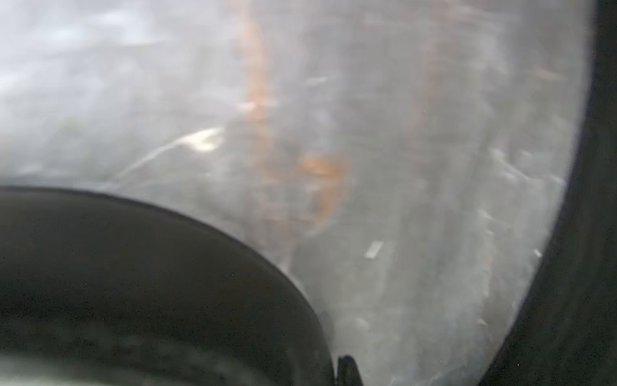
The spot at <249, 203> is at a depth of 4 inches.
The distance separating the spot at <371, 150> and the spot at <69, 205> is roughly 3 inches.
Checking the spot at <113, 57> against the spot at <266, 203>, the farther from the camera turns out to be the spot at <266, 203>.
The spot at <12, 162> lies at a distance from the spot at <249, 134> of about 2 inches.
